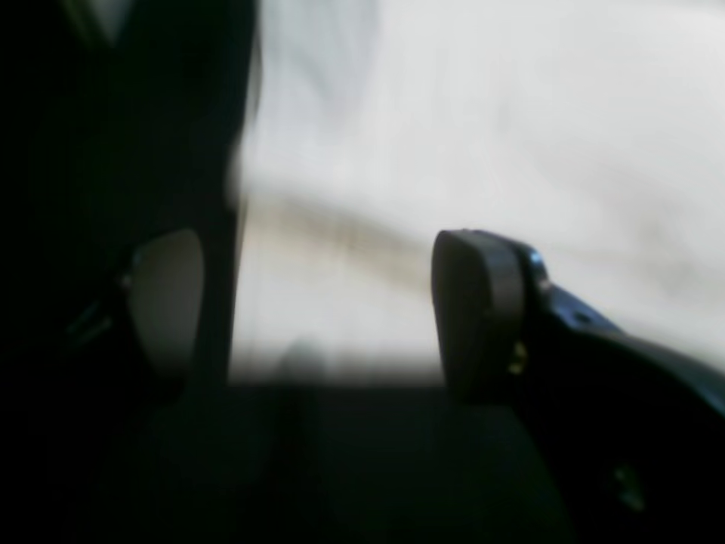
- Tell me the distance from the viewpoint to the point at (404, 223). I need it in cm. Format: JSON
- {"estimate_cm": 23.3}
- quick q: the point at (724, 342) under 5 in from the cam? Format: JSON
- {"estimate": false}
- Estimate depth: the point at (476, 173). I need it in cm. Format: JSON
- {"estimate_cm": 25.0}
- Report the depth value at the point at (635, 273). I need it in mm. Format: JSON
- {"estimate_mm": 240}
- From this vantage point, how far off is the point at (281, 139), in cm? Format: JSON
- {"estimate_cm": 24.2}
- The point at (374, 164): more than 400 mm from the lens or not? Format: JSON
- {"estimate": false}
